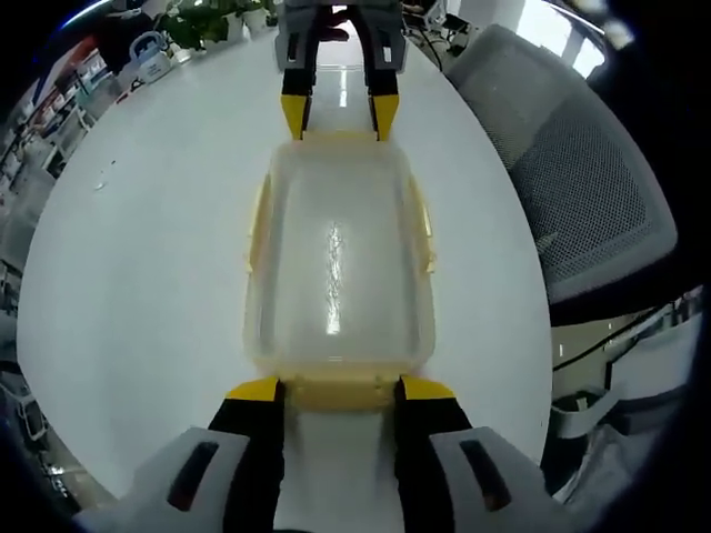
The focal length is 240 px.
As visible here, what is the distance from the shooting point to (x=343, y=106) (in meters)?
0.239

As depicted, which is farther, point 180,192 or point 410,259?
point 180,192

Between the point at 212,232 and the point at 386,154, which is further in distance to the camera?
the point at 386,154

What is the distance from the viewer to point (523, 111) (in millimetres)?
206

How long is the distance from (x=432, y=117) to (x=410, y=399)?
29.9cm

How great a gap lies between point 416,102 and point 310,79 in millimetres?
181

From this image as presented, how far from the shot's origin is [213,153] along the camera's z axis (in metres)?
0.210

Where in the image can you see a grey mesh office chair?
(578, 189)

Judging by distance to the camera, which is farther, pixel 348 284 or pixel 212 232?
pixel 212 232

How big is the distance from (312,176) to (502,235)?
0.582 ft

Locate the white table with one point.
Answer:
(144, 244)

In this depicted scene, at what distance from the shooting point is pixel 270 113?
0.234 m

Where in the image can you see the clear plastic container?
[339, 261]

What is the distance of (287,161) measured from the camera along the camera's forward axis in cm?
19.5

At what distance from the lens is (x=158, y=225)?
17.8 centimetres

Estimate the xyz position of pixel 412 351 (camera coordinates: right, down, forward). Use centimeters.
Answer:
(3.9, 5.2, 13.9)

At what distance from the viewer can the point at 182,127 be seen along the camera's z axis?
240 mm

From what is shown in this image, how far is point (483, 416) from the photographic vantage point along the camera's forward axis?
0.128 m

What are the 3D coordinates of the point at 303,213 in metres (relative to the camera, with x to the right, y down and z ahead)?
(-0.036, -0.042, 0.176)

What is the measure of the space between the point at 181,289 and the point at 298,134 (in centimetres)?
16.3
